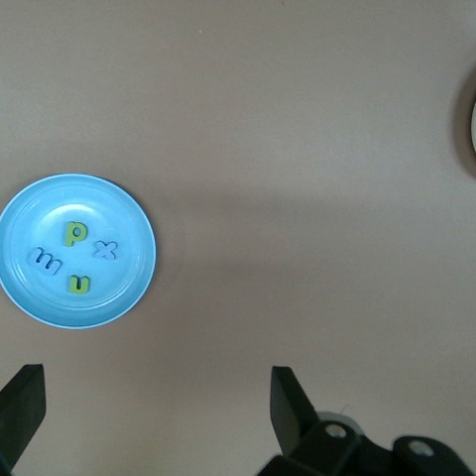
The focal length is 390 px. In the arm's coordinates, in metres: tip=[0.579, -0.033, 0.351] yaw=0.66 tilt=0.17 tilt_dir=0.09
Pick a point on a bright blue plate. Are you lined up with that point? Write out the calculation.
Bright blue plate: at (29, 211)
Where the gripper would land: (136, 243)
Offset right in the picture ≈ -0.132 m
Offset up in the picture ≈ 0.047 m
Picture right, in the arm's axes = (cos(yaw), sin(yaw)) = (cos(0.66), sin(0.66)) = (0.790, 0.613)
Picture up, in the arm's axes = (-sin(yaw), cos(yaw)) = (-0.613, 0.790)
Move = offset right · picture right + offset up · picture up = -0.132 · (0.790, 0.613) + 0.047 · (-0.613, 0.790) = (-0.133, -0.044) m
Target = tip + move = (0.579, -0.033) + (-0.133, -0.044) = (0.446, -0.077) m
Length of the move = √((-0.133)² + (-0.044)²) = 0.140 m
Lined up (within 0.02 m)? 0.140 ≥ 0.02, so no
